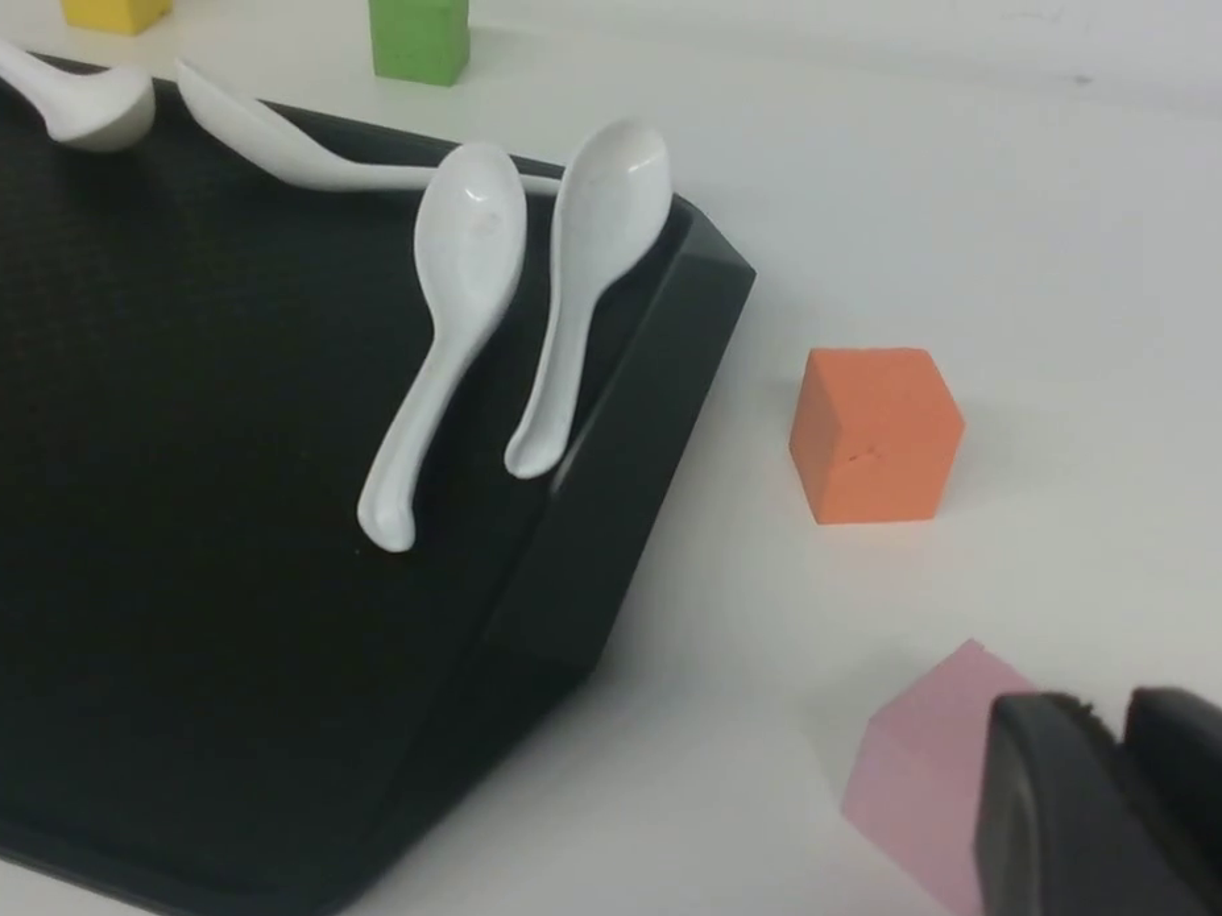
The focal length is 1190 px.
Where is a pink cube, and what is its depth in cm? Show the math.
Position in the image: (914, 788)
Opposite edges: (907, 873), (961, 646)
Size in pixels = sqrt((961 - 907)^2 + (873 - 646)^2) = 233 px
Real size: about 5.1 cm
Distance = focal length * real size / size in pixels = 1190 * 5.1 / 233 = 26.0 cm
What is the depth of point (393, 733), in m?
0.269
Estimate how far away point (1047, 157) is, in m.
0.498
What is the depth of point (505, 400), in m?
0.355
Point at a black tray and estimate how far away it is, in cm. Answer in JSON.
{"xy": [104, 663], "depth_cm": 27.8}
